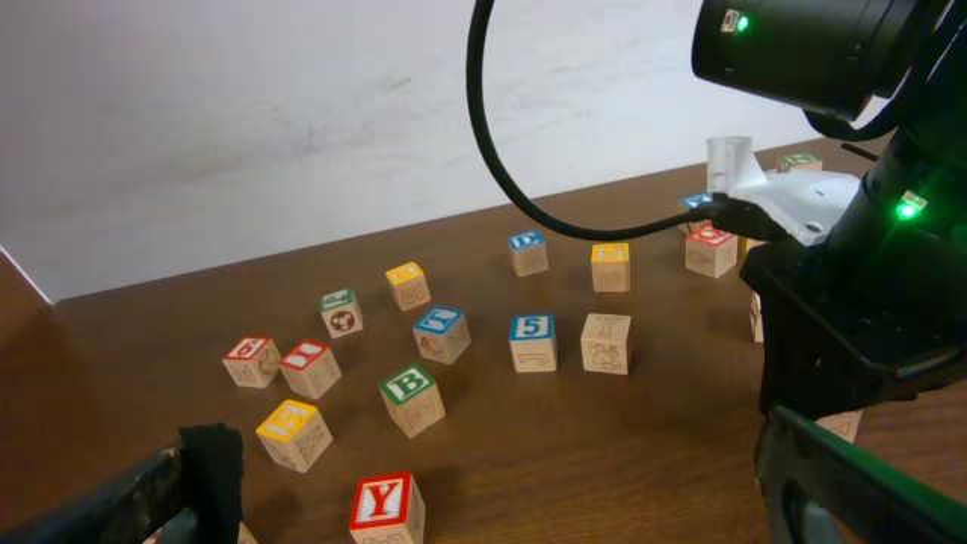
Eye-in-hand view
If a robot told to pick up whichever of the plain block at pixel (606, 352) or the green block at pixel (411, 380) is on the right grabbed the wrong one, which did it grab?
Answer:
The green block.
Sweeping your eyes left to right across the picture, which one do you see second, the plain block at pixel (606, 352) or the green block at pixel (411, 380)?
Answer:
The plain block.
